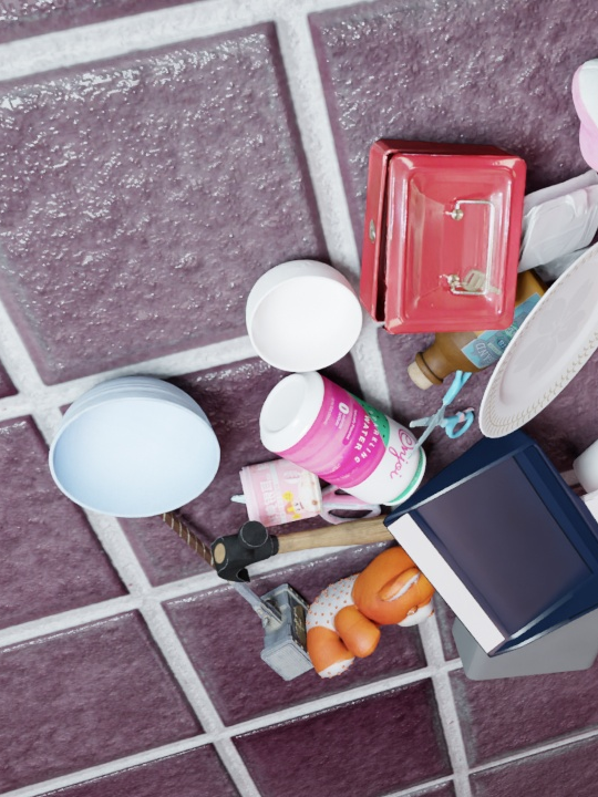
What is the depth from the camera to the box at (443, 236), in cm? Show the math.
Edges: (443, 143), (443, 332)
Real size parallel to the image plane ~ 16.5 cm
Size in pixels = 332 - 143 = 189 px
Focal length ~ 1020 px
Depth = focal length * real size / size in pixels = 1020 * 16.5 / 189 = 89.0 cm
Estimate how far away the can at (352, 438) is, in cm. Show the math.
Edges: (267, 396), (421, 480)
Real size parallel to the image plane ~ 17.7 cm
Size in pixels = sqrt((421 - 267)**2 + (480 - 396)**2) = 175 px
Depth = focal length * real size / size in pixels = 1020 * 17.7 / 175 = 103.2 cm
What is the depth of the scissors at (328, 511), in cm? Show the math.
Edges: (246, 510), (380, 507)
Real size parallel to the image plane ~ 14.7 cm
Size in pixels = sqrt((380 - 246)**2 + (510 - 507)**2) = 134 px
Depth = focal length * real size / size in pixels = 1020 * 14.7 / 134 = 111.9 cm
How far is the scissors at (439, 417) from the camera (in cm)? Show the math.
Edges: (470, 372), (416, 446)
Real size parallel to the image plane ~ 9.4 cm
Size in pixels = sqrt((470 - 416)**2 + (446 - 372)**2) = 92 px
Depth = focal length * real size / size in pixels = 1020 * 9.4 / 92 = 104.2 cm
